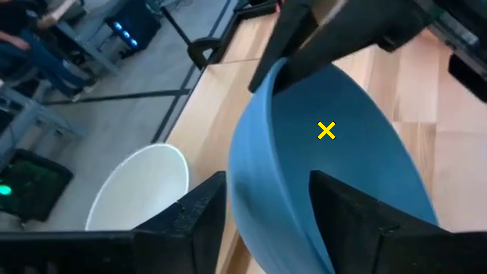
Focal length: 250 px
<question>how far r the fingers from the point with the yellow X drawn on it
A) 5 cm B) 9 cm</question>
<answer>B)</answer>
